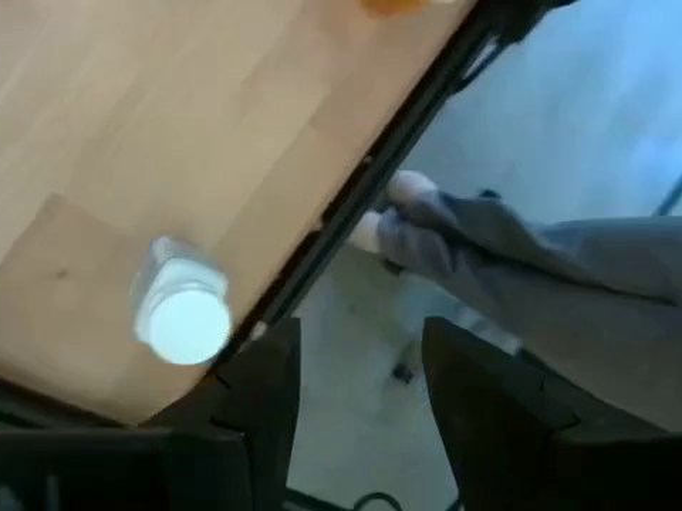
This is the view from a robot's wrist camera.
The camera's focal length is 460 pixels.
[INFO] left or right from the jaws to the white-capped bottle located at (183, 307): left
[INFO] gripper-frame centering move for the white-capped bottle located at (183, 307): left 2.8 in / down 1.6 in
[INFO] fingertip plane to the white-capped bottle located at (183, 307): 4.0 in
